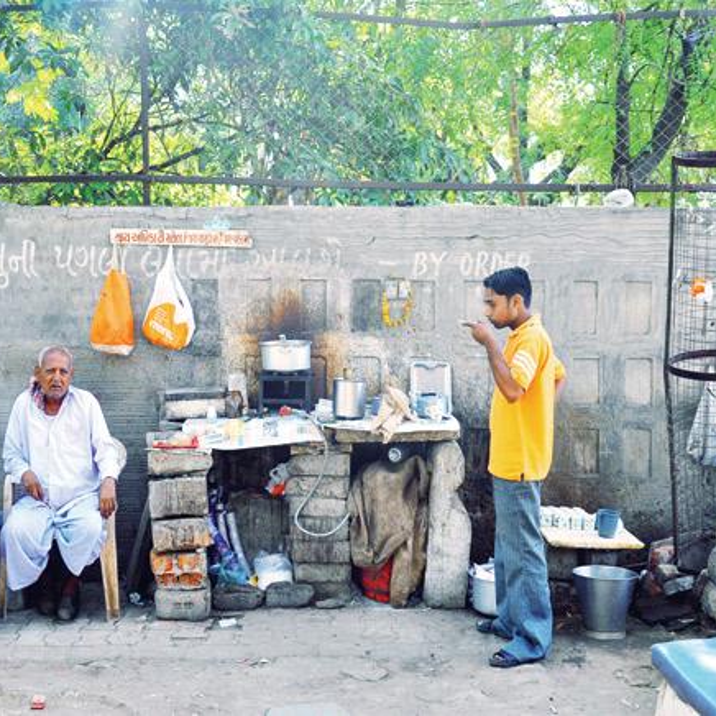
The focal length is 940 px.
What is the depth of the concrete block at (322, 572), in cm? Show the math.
Endpoints: (293, 573), (351, 573)
Real span ≈ 37.6 cm
Apparent span = 351 - 293 = 58 px
Distance from the camera = focal length * real span / apparent span = 940 * 37.6 / 58 = 609.4 cm
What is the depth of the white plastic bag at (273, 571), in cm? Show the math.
Endpoints: (254, 571), (292, 571)
Real span ≈ 25.3 cm
Apparent span = 292 - 254 = 38 px
Distance from the camera = focal length * real span / apparent span = 940 * 25.3 / 38 = 625.8 cm
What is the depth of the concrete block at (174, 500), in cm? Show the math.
Endpoints: (147, 497), (208, 497)
Real span ≈ 37.1 cm
Apparent span = 208 - 147 = 61 px
Distance from the camera = focal length * real span / apparent span = 940 * 37.1 / 61 = 571.7 cm
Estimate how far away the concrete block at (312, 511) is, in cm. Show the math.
Endpoints: (287, 509), (347, 513)
Real span ≈ 38.5 cm
Apparent span = sqrt((347 - 287)^2 + (513 - 509)^2) = 60 px
Distance from the camera = focal length * real span / apparent span = 940 * 38.5 / 60 = 603.2 cm
